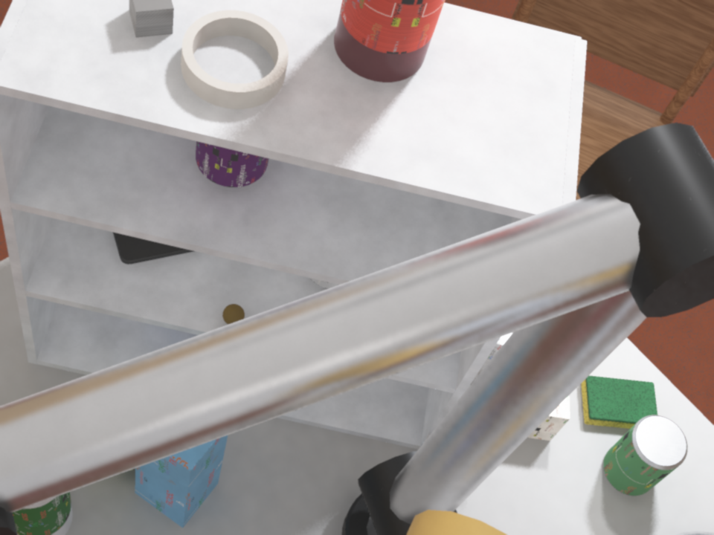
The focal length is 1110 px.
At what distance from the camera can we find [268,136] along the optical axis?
0.967 metres

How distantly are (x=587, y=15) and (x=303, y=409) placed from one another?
4.028 ft

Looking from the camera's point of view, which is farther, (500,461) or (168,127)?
(500,461)

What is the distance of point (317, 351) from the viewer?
0.752 m

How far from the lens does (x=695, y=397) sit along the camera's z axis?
2629mm

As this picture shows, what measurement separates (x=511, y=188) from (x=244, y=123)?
0.798 feet

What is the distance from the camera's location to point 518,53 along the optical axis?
3.509 ft

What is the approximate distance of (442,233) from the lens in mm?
1173

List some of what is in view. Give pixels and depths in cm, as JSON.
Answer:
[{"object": "block", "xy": [152, 17], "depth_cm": 98.0}, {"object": "ball", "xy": [233, 313], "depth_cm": 126.3}]

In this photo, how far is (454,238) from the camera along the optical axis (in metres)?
1.173

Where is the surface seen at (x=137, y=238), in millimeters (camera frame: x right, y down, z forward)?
(-260, -34, 1308)

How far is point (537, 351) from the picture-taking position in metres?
0.917

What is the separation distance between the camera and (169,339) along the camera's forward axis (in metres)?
1.462

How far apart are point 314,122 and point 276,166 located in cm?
20.3

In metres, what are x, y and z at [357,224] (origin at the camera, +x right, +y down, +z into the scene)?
(0.000, -0.045, 1.160)

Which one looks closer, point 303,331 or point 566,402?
point 303,331

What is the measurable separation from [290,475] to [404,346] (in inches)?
27.39

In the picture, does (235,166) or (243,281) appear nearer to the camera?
(235,166)
